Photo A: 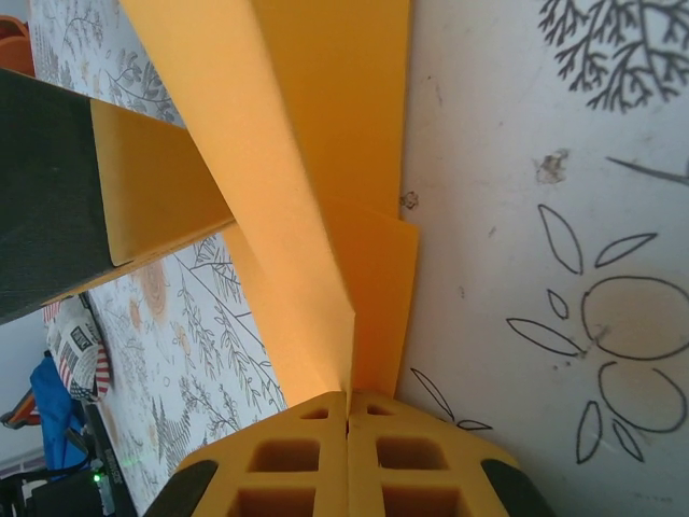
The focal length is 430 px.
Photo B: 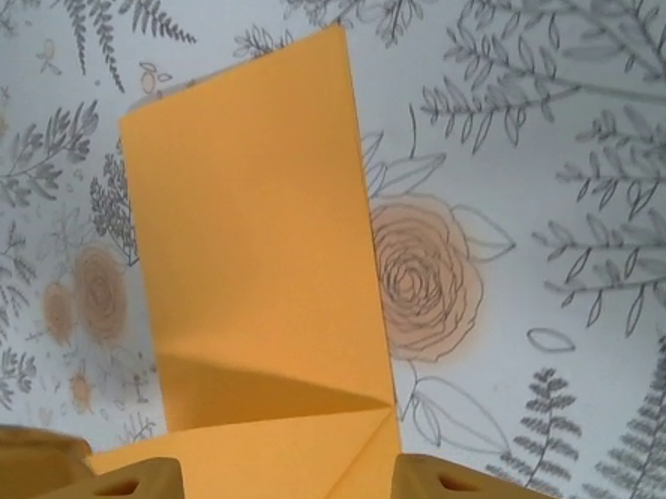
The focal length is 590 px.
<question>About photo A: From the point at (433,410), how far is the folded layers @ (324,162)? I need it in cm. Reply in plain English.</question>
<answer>It comes to 5.1cm.</answer>
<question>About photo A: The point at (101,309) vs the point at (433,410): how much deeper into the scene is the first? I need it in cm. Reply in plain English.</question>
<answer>About 26.3cm.</answer>
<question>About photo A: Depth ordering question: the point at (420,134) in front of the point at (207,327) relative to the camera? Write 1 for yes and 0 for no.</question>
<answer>1</answer>
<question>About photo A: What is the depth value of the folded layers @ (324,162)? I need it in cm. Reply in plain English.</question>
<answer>Around 7.6cm.</answer>
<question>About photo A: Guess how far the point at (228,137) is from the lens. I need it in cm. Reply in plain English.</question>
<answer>I'd say 9.0cm.</answer>
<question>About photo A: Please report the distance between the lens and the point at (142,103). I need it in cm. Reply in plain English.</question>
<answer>Close to 18.6cm.</answer>
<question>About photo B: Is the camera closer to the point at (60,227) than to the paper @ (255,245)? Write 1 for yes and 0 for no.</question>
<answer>0</answer>
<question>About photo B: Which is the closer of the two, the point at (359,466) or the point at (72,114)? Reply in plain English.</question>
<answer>The point at (359,466) is nearer.</answer>
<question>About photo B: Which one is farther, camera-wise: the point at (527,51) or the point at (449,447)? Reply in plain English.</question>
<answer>The point at (449,447) is more distant.</answer>
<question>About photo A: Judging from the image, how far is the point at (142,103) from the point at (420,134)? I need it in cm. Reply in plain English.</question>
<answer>Just about 15.9cm.</answer>
